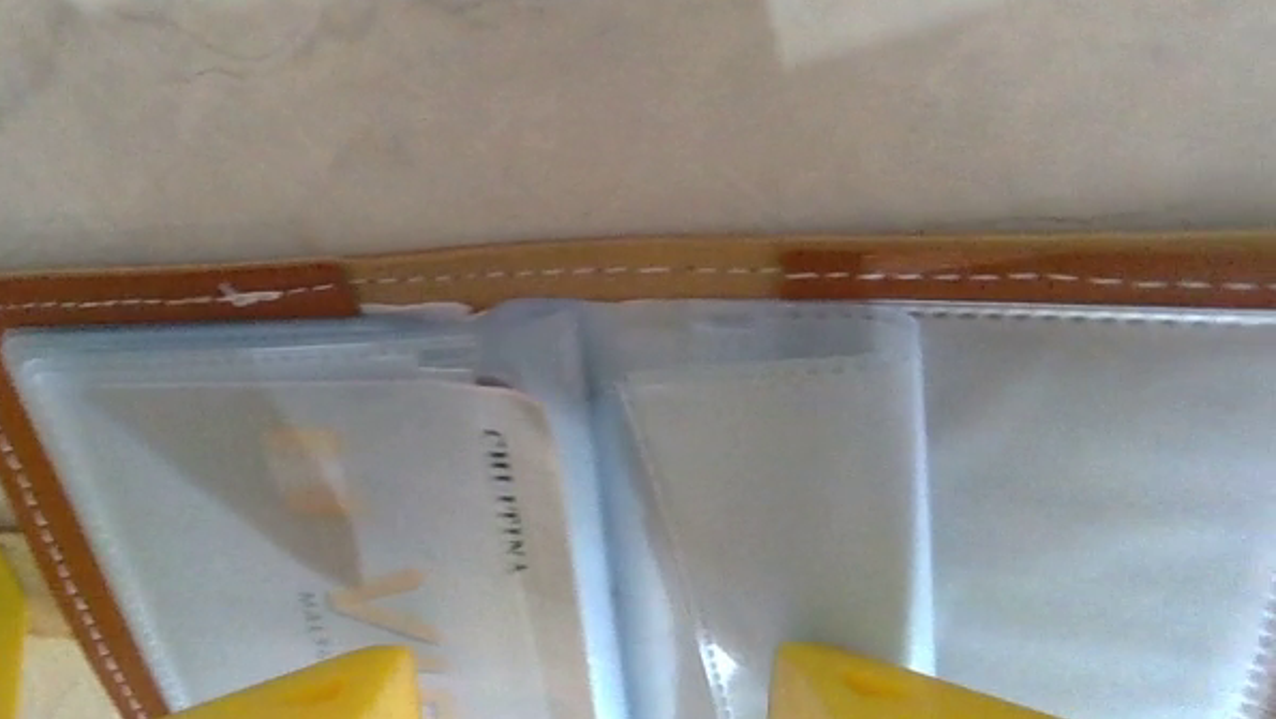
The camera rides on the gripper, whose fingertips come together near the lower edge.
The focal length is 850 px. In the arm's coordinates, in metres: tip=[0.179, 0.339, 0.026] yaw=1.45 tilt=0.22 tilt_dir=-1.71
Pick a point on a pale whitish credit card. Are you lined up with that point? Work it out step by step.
Pale whitish credit card: at (312, 518)
Going straight down, the gripper lands at: (599, 663)
Gap right in the image ~ -0.034 m
Gap up in the image ~ 0.015 m
Image right, in the arm's axes = (cos(yaw), sin(yaw)) = (cos(1.45), sin(1.45)) = (0.121, 0.993)
Image up, in the arm's axes = (-sin(yaw), cos(yaw)) = (-0.993, 0.121)
Move = gap right * image right + gap up * image up = -0.034 * (0.121, 0.993) + 0.015 * (-0.993, 0.121) = (-0.019, -0.032) m
New position = tip + move = (0.179, 0.339) + (-0.019, -0.032) = (0.160, 0.307) m
Length of the move = sqrt((-0.019)**2 + (-0.032)**2) = 0.037 m
Lined up (within 0.02 m)? 0.037 >= 0.02, so no
